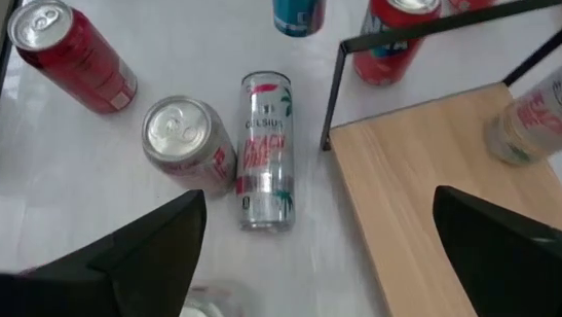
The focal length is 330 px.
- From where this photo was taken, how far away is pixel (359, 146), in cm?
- It's about 33.3cm away.
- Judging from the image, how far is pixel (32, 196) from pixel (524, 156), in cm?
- The distance is about 50.9cm.
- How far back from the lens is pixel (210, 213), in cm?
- The camera is 36.4cm from pixel (210, 213).
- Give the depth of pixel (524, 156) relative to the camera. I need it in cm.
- 29.7cm.
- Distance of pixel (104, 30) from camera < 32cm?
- no
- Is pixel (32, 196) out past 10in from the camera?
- yes
